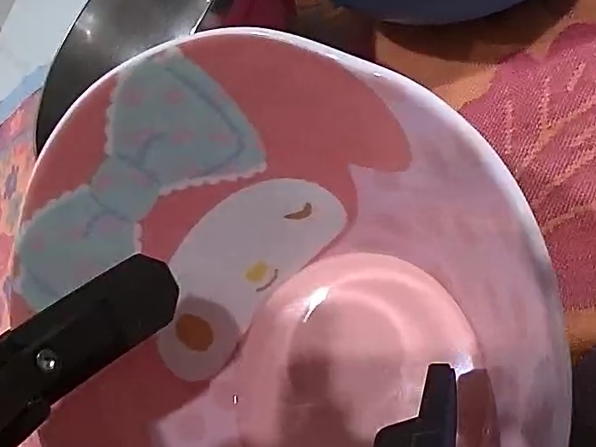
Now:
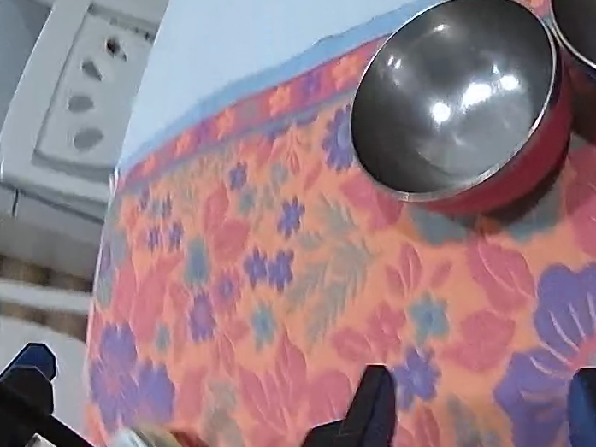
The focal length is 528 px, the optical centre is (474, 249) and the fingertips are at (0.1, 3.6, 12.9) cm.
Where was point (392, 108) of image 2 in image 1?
[82, 64]
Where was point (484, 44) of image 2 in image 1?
out of view
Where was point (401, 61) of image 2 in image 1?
[94, 10]
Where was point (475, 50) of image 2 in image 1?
out of view
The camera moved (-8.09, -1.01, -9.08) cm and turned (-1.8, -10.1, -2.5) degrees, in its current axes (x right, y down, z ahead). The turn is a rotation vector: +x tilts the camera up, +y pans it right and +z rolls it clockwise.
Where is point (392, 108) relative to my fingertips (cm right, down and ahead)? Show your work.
In image 1: (82, 64)
Lens distortion: too large to triangulate
Depth ≈ 29.2 cm
Right of the camera ≈ -4.7 cm
Down from the camera ≈ -8.0 cm
From the fingertips = (right, down, depth) − fingertips = (-4.7, -8.0, 29.2) − (0.1, 3.6, 12.9) = (-4.8, -11.6, 16.3) cm
Is that point where the fingertips would close? no
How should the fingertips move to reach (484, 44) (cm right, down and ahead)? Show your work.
In image 1: out of view, so can't triangulate
Depth ≈ 27.1 cm
Right of the camera ≈ 0.6 cm
Down from the camera ≈ -11.1 cm
From the fingertips = (right, down, depth) − fingertips = (0.6, -11.1, 27.1) − (0.1, 3.6, 12.9) = (0.5, -14.7, 14.2) cm
Is that point where the fingertips would close? no
